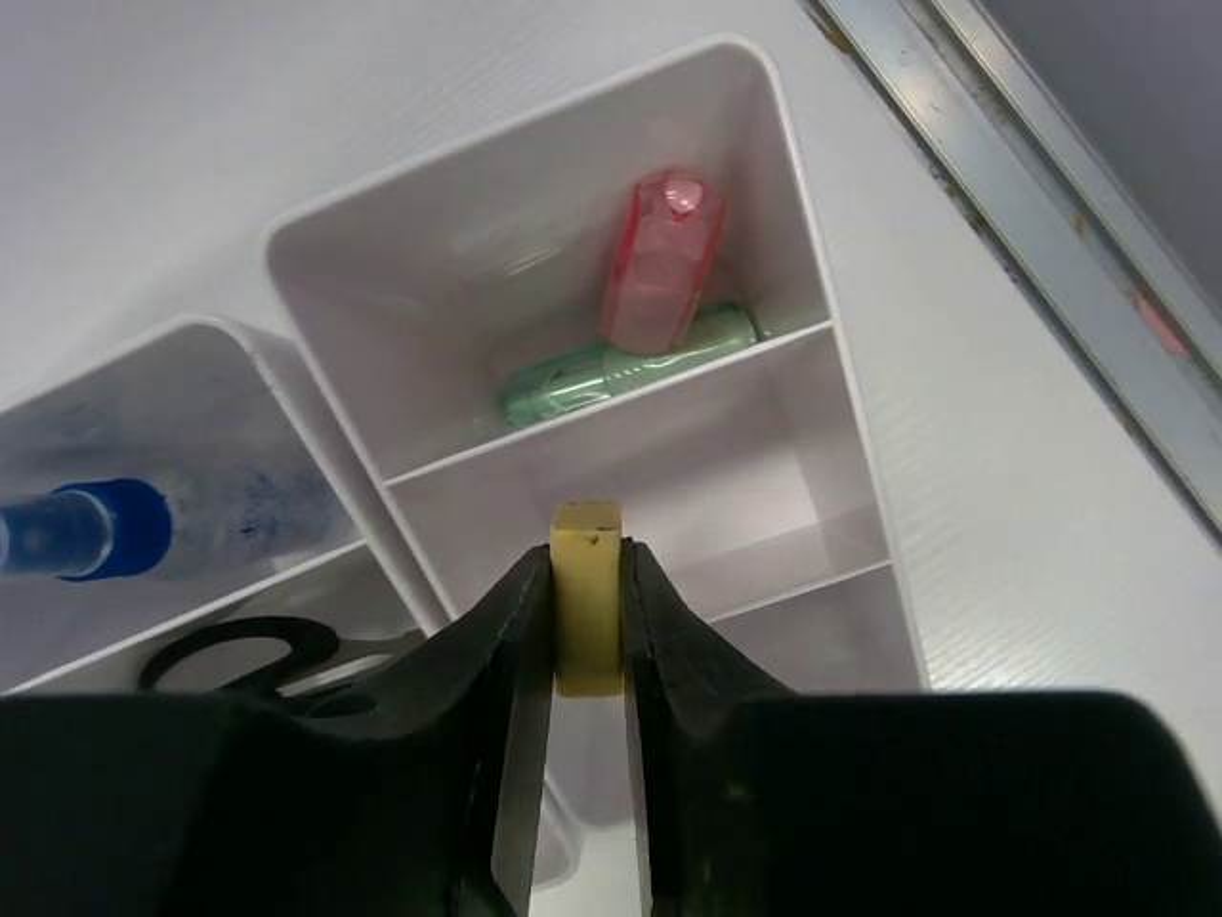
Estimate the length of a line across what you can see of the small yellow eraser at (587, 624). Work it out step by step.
Real size: about 3.6 cm
Opposite edges: (585, 503), (589, 698)
Size in the image = sqrt((589 - 585)^2 + (698 - 503)^2) = 195 px
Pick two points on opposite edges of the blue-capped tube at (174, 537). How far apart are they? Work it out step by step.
Real size: about 2.7 cm
Opposite edges: (170, 466), (177, 577)
Size in the image = sqrt((177 - 170)^2 + (577 - 466)^2) = 111 px
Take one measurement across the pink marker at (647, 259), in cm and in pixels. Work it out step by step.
Real size: about 2.2 cm
Opposite edges: (616, 249), (705, 279)
Size in the image = sqrt((705 - 616)^2 + (279 - 249)^2) = 94 px
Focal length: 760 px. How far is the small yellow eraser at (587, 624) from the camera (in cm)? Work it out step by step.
Distance from the camera = focal length * real size / size in the image = 760 * 3.6 / 195 = 14.0 cm
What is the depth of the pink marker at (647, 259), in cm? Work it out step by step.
Distance from the camera = focal length * real size / size in the image = 760 * 2.2 / 94 = 17.8 cm
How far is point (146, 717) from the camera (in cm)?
3.4
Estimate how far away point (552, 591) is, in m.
0.133
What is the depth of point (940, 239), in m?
0.247
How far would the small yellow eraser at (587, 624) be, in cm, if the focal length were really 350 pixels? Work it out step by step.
Distance from the camera = focal length * real size / size in the image = 350 * 3.6 / 195 = 6.5 cm
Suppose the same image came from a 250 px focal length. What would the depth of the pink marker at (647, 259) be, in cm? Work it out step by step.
Distance from the camera = focal length * real size / size in the image = 250 * 2.2 / 94 = 5.9 cm
